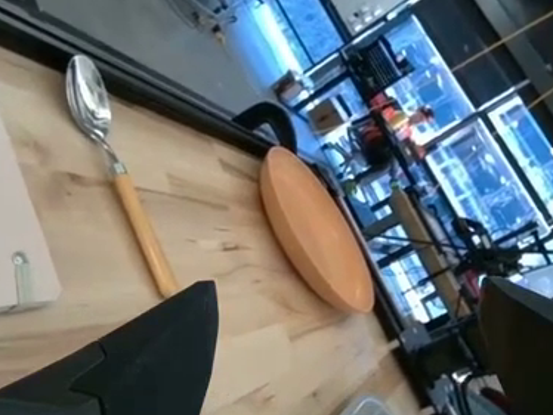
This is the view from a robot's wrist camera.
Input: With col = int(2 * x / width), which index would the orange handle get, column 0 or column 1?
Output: column 0
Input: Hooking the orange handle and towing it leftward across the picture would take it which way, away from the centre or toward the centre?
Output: away from the centre
